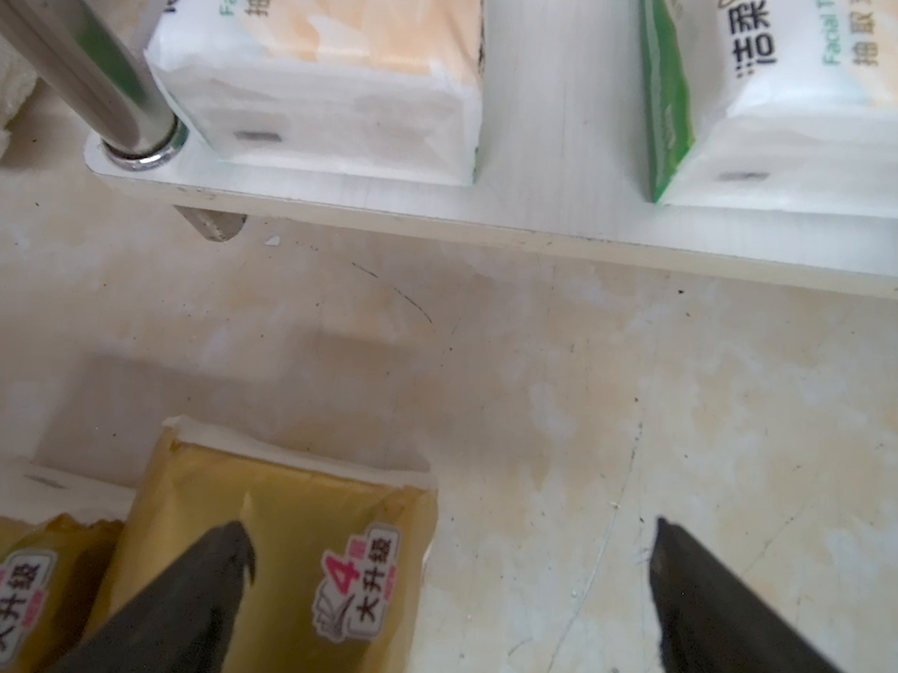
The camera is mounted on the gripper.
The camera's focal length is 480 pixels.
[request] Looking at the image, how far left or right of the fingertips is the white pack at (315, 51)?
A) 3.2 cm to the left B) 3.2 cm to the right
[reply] A
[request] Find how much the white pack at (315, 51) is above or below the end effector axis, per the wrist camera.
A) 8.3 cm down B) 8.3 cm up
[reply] B
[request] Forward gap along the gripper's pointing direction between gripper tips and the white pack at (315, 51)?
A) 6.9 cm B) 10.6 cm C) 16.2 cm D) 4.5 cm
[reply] A
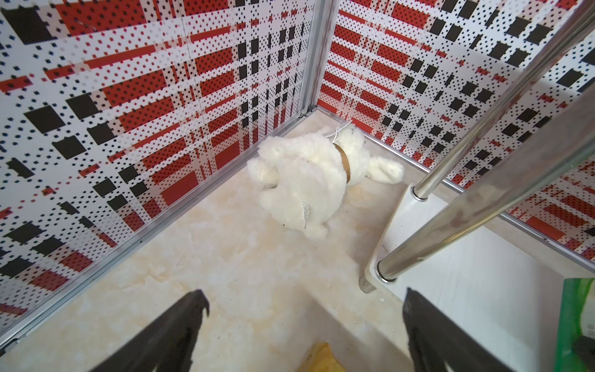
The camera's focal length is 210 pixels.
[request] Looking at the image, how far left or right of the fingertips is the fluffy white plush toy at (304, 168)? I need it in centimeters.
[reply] 0.7 cm to the right.
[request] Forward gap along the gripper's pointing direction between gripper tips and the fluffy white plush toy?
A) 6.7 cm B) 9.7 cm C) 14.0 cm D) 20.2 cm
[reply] D
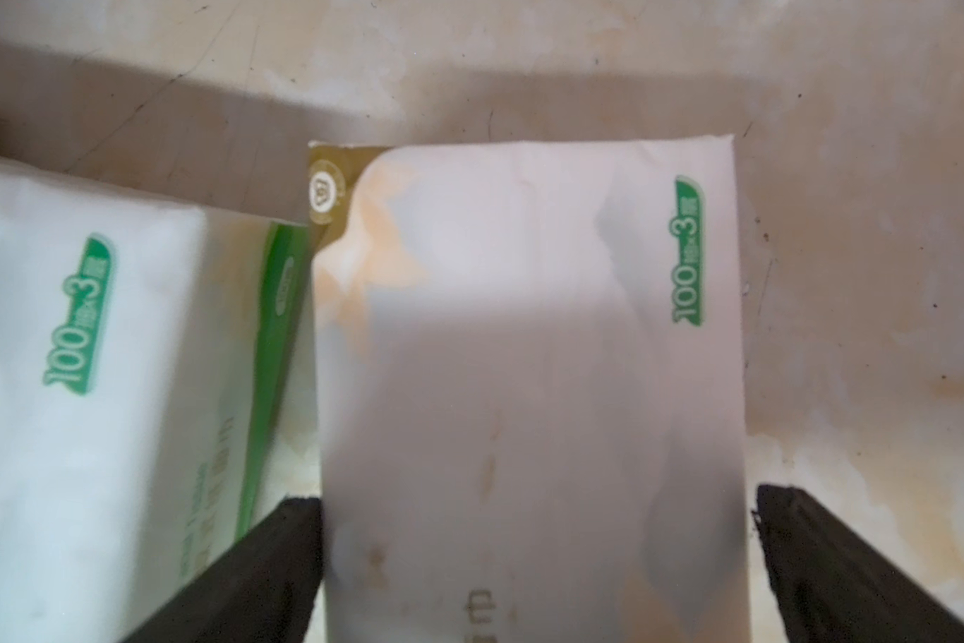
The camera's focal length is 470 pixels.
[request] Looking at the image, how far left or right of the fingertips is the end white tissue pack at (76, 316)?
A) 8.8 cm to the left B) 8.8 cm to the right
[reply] A
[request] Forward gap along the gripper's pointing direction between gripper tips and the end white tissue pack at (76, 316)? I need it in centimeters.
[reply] 1.3 cm.
